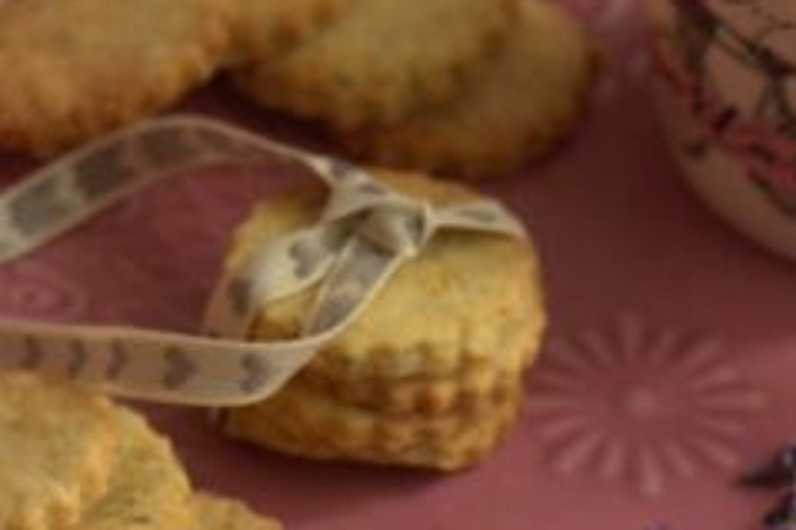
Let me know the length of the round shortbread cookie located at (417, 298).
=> 4.9 cm.
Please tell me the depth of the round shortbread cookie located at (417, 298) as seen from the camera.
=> 57.9 cm.
